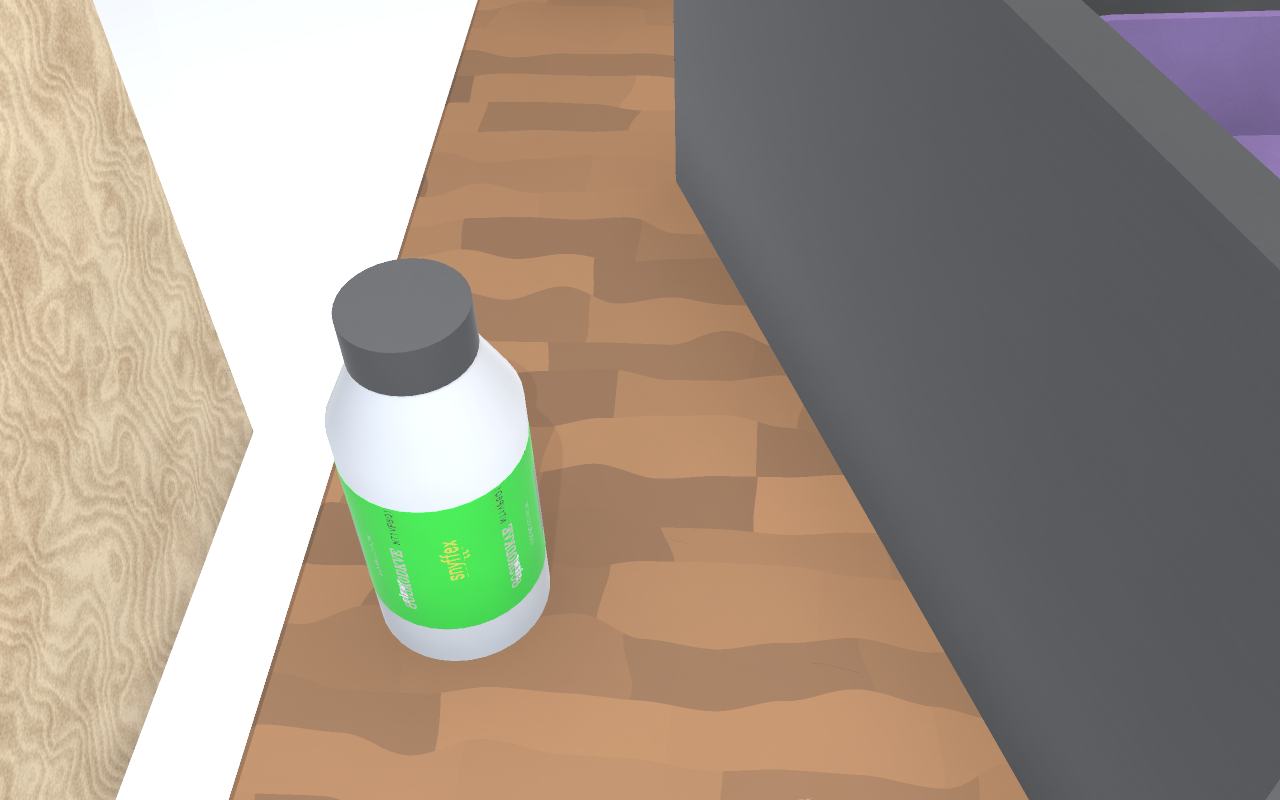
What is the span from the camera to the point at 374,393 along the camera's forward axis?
27.8 cm

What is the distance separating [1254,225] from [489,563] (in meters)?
0.189

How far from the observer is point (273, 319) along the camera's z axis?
1326 mm

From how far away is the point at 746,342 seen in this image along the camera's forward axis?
1.362 feet

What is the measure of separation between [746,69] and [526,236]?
0.383 ft

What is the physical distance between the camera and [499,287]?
0.437 metres

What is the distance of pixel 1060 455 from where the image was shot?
0.822 ft

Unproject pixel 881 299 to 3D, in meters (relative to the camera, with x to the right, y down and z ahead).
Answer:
(0.059, -0.025, 0.317)

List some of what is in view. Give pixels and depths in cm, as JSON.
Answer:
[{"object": "bottle", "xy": [436, 463], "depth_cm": 28.3}]

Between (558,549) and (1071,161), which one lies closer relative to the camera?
(1071,161)

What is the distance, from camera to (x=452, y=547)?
0.302 meters

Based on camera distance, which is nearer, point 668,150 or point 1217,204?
point 1217,204

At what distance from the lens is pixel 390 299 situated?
0.910 ft

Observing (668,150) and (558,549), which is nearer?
(558,549)

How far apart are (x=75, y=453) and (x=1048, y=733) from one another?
77.3 centimetres

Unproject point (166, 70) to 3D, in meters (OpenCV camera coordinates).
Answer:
(-0.607, -0.422, 1.655)

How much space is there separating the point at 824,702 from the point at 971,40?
0.546 ft

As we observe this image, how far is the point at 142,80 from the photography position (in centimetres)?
164.1
